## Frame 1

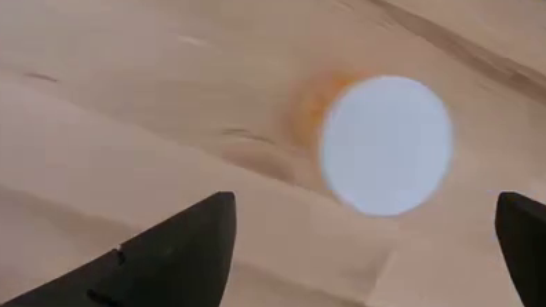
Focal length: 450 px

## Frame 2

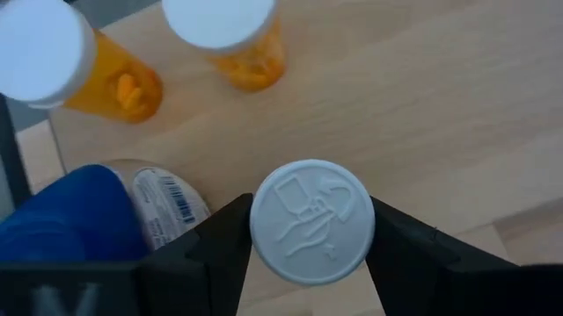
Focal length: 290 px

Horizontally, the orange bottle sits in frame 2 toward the left.
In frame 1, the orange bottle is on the right.
